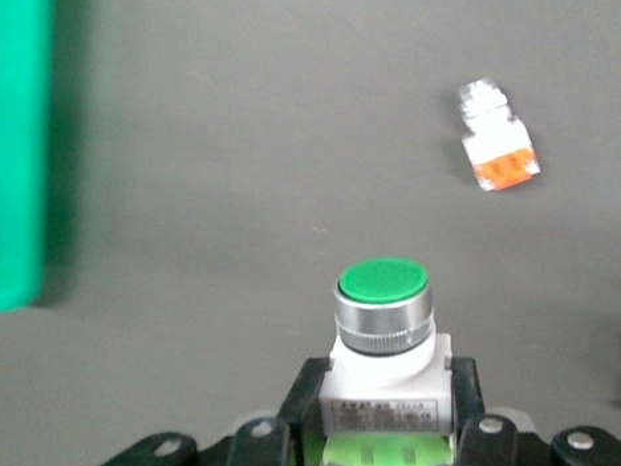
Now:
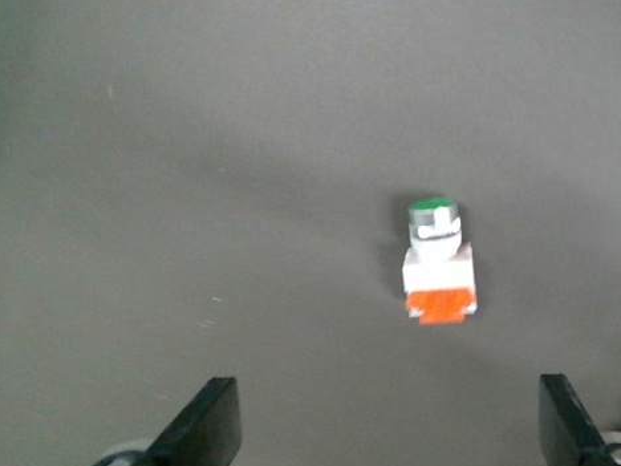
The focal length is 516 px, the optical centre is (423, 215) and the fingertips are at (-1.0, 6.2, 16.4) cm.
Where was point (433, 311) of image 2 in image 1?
[502, 178]
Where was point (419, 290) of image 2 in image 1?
[485, 161]
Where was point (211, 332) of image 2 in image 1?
[321, 262]
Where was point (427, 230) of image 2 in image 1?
[476, 104]
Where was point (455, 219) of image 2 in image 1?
[499, 92]
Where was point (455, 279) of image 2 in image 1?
[513, 145]
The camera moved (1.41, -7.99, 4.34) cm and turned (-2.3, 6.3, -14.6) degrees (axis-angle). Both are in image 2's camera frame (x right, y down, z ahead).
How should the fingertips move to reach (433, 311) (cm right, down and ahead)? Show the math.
Match in image 1: (502, 178)
Lens distortion: small
With the camera's turn undone = (502, 178) rotated by (2.3, -6.3, 14.6) degrees = (455, 172)
Parallax in y = 172 - 311 = -139 px
Pixels from centre = 172 - 215 = -43 px
Depth = (focal length · move down - pixels from centre · move ahead) / parallax = (516 · (-7.99) - (-43) · 4.34) / (-139) = (-4122.84 - (-186.62)) / (-139) = -3936.22 / (-139) = 28.3 cm
Right of the camera = (x - centre x) · depth / focal length = (433 - 423) · 28.3 / 516 = 0.5 cm
Down from the camera = (y - centre y) · depth / focal length = (311 - 215) · 28.3 / 516 = 5.3 cm
Offset = (right, down, depth) - fingertips = (0.5, 5.3, 28.3) - (-1.0, 6.2, 16.4) = (1.5, -0.9, 11.9) cm
Between the fingers? no
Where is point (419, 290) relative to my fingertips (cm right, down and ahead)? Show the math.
Match in image 1: (485, 161)
Lens distortion: small
With the camera's turn undone = (485, 161) rotated by (2.3, -6.3, 14.6) degrees = (443, 151)
Parallax in y = 151 - 290 = -139 px
Pixels from centre = 151 - 215 = -64 px
Depth = (focal length · move down - pixels from centre · move ahead) / parallax = (516 · (-7.99) - (-64) · 4.34) / (-139) = (-4122.84 - (-277.76)) / (-139) = -3845.08 / (-139) = 27.7 cm
Right of the camera = (x - centre x) · depth / focal length = (419 - 423) · 27.7 / 516 = -0.2 cm
Down from the camera = (y - centre y) · depth / focal length = (290 - 215) · 27.7 / 516 = 4.0 cm
Offset = (right, down, depth) - fingertips = (-0.2, 4.0, 27.7) - (-1.0, 6.2, 16.4) = (0.8, -2.2, 11.3) cm
Between the fingers? no
